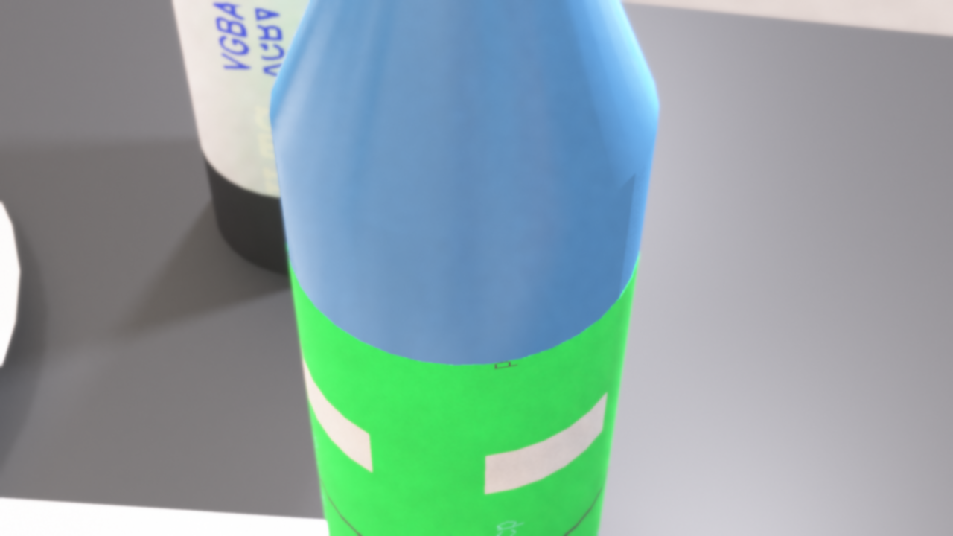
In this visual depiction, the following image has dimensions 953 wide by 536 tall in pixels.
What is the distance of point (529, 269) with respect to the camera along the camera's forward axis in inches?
9.70

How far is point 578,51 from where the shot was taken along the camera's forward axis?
0.232 m

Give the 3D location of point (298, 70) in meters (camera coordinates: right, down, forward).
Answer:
(-0.033, -0.036, 0.246)

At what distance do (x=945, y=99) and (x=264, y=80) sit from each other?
0.291m

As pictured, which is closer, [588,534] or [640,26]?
[588,534]

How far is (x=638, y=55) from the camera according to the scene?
25.4 centimetres

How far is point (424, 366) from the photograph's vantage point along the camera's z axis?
0.871 feet

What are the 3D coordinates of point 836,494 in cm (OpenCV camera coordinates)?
(11.3, 7.1, 42.2)

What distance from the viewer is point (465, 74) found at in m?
0.225

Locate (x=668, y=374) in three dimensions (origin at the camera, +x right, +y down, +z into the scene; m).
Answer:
(0.065, 0.036, 0.453)

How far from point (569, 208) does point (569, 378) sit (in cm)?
5.1

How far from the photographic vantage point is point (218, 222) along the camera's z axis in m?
0.492

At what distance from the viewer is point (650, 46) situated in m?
0.571

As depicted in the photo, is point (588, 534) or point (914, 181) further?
point (914, 181)

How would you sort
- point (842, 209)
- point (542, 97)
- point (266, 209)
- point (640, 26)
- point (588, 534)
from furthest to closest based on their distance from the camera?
point (640, 26) → point (842, 209) → point (266, 209) → point (588, 534) → point (542, 97)

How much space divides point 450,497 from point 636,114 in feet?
0.332

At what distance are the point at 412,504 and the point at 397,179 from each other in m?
0.099

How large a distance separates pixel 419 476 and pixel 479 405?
3.1 centimetres

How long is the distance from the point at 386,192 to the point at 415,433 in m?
0.068

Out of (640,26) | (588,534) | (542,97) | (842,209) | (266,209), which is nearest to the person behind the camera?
(542,97)

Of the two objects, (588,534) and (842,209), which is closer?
(588,534)

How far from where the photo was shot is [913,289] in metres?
0.480

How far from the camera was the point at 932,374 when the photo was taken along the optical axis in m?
0.454
